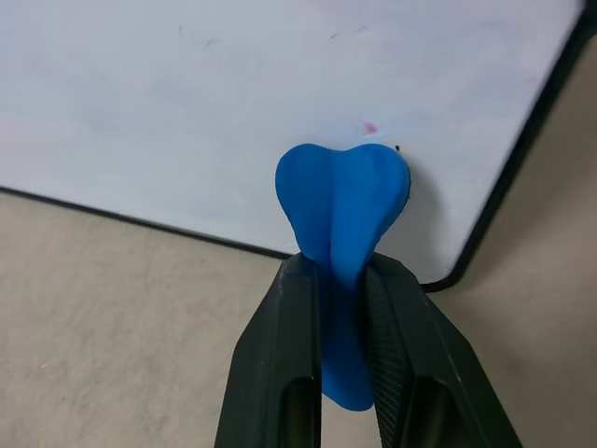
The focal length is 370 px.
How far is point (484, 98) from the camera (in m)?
0.085
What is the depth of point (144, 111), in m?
0.116
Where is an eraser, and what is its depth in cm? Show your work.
Location: (343, 216)
Opposite edges: (342, 150), (342, 406)
Size in pixels = 406 − 150 = 256 px
Real size ≈ 6.7 cm
Depth = focal length × real size / size in pixels = 370 × 6.7 / 256 = 9.7 cm
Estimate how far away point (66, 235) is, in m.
0.159
